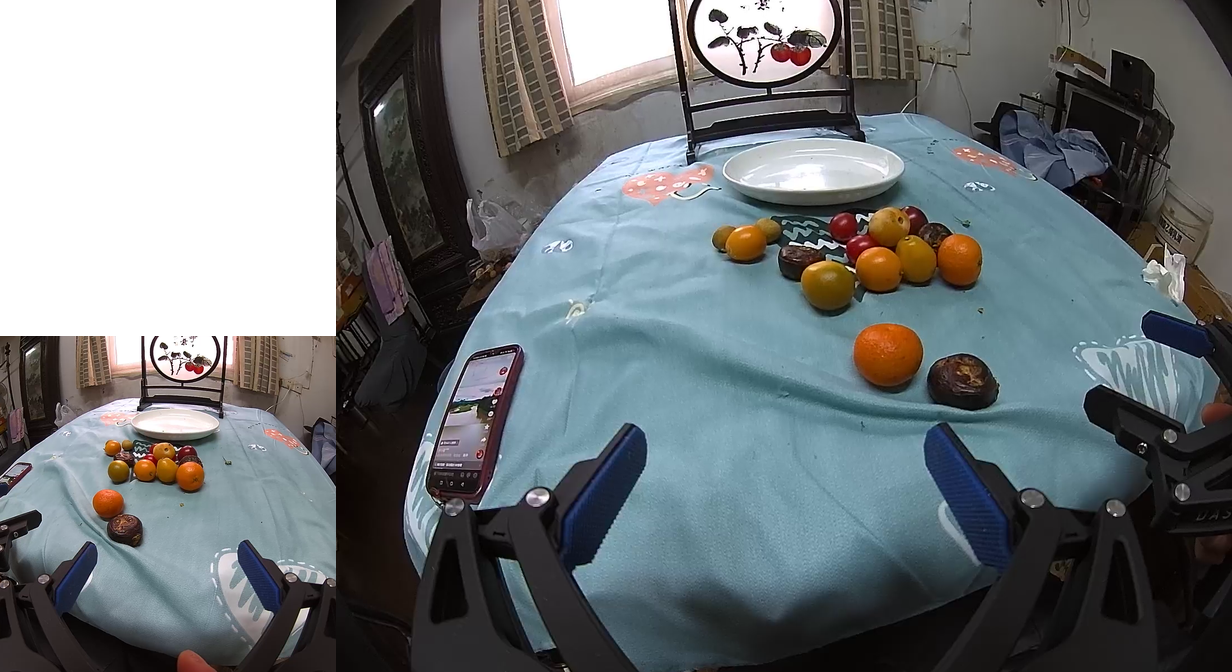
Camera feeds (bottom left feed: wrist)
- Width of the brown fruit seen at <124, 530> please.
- 4.4cm
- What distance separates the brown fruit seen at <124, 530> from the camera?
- 18.5cm
